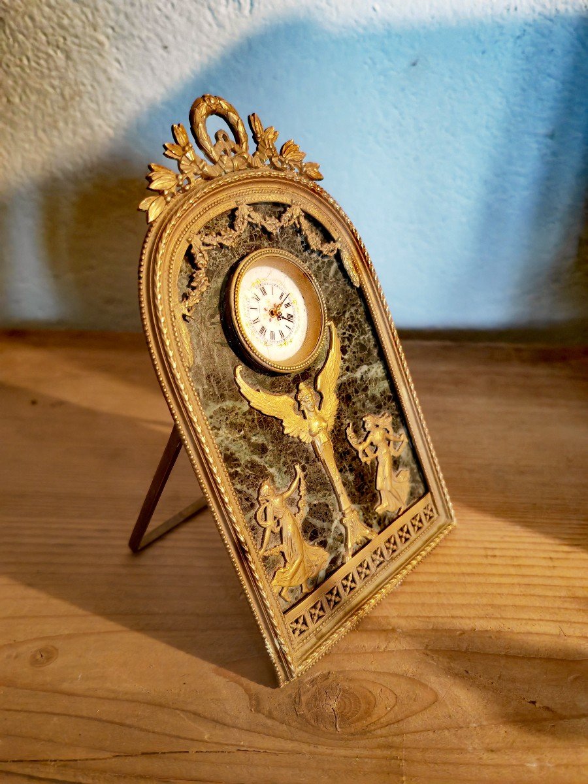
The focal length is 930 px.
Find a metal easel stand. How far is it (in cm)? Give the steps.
Position in the image: (155, 495)
Edges: (142, 549), (176, 426)
Span in pixels = sqrt((176 - 142)^2 + (549 - 426)^2) = 128 px
Real span ≈ 4.8 cm
Distance from the camera = focal length * real span / span in pixels = 930 * 4.8 / 128 = 34.9 cm
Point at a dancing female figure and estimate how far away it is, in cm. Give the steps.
Position in the image: (289, 536)
Edges: (270, 477), (303, 592)
Span in pixels = sqrt((303 - 270)^2 + (592 - 477)^2) = 120 px
Real span ≈ 4.1 cm
Distance from the camera = focal length * real span / span in pixels = 930 * 4.1 / 120 = 31.8 cm
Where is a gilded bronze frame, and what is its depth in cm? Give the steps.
Position in the image: (187, 406)
Edges: (200, 100), (342, 632)
Span in pixels = sqrt((342 - 200)^2 + (632 - 100)^2) = 551 px
Real span ≈ 18.5 cm
Distance from the camera = focal length * real span / span in pixels = 930 * 18.5 / 551 = 31.2 cm
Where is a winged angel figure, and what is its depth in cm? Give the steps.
Position in the image: (314, 427)
Edges: (298, 385), (357, 542)
Span in pixels = sqrt((357 - 298)^2 + (542 - 385)^2) = 168 px
Real span ≈ 6.0 cm
Distance from the camera = focal length * real span / span in pixels = 930 * 6.0 / 168 = 33.2 cm
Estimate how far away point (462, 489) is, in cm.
40.2
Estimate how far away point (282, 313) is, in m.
0.322
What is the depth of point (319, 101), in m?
0.426
